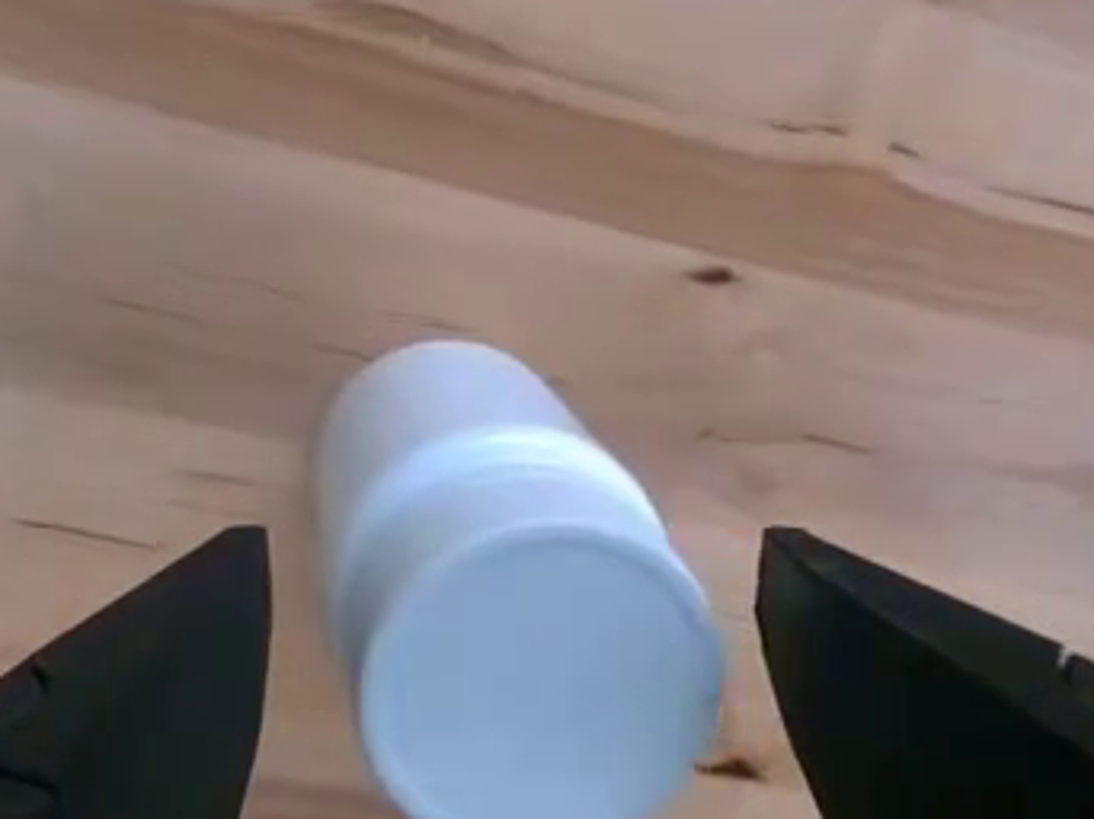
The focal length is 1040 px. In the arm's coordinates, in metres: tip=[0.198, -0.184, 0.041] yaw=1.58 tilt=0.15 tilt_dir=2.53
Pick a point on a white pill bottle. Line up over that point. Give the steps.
White pill bottle: at (507, 596)
Going straight down, the gripper lands at: (529, 563)
Gap right in the picture: about -0.006 m
Gap up in the picture: about 0.004 m
Picture right, in the arm's axes = (cos(yaw), sin(yaw)) = (cos(1.58), sin(1.58)) = (-0.009, 1.000)
Picture up, in the arm's axes = (-sin(yaw), cos(yaw)) = (-1.000, -0.009)
Move = gap right * picture right + gap up * picture up = -0.006 * (-0.009, 1.000) + 0.004 * (-1.000, -0.009) = (-0.004, -0.006) m
Target = tip + move = (0.198, -0.184) + (-0.004, -0.006) = (0.194, -0.190) m
Length of the move = sqrt((-0.004)^2 + (-0.006)^2) = 0.007 m
Lined up already (within 0.02 m)? 0.007 < 0.02, so yes
